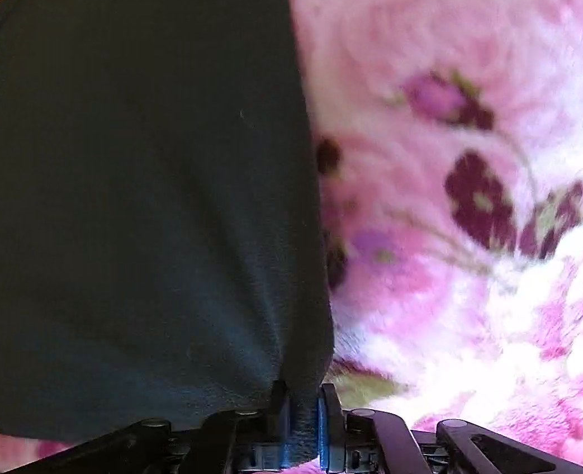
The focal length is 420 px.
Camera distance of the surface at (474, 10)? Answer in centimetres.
19.4 cm

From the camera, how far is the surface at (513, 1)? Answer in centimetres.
18.8 cm

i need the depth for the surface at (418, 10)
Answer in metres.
0.204 m

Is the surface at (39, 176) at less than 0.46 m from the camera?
yes

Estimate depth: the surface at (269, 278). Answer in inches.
6.9 in

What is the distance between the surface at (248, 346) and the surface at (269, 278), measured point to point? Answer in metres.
0.031 m

